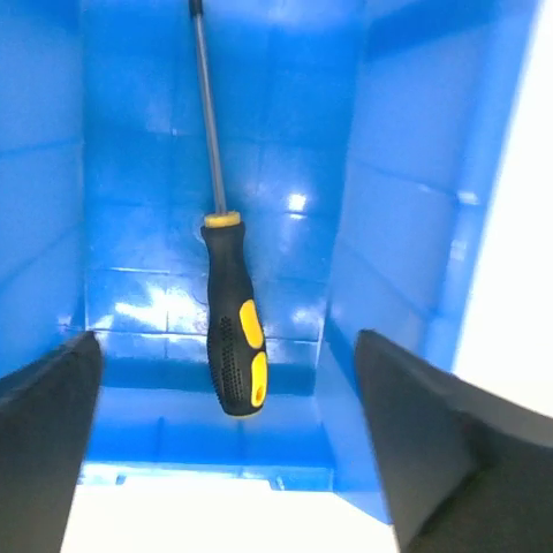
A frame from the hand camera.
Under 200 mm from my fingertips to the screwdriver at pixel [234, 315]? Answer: yep
